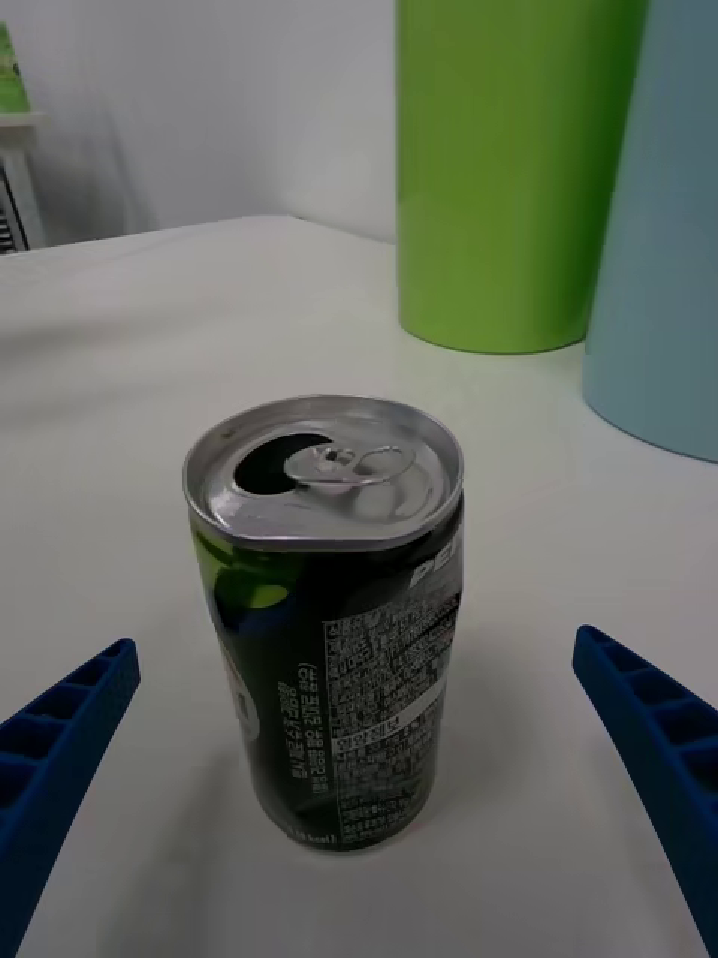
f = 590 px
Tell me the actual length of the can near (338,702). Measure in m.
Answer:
0.111
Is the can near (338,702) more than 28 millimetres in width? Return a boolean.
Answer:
true
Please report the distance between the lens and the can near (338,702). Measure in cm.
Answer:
11.0
